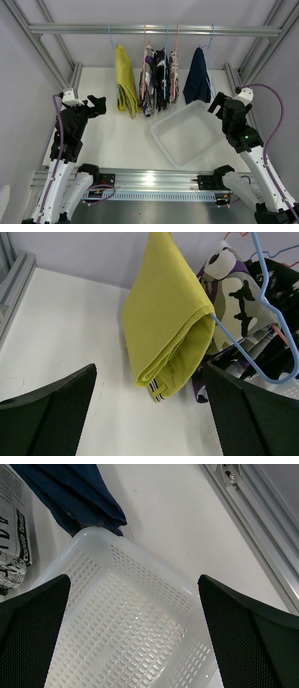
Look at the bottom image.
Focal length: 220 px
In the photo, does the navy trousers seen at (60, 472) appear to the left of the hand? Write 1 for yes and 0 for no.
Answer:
1
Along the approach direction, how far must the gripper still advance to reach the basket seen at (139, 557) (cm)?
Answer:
approx. 11.4 cm
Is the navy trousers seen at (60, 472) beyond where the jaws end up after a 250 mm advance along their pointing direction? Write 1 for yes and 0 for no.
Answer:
0
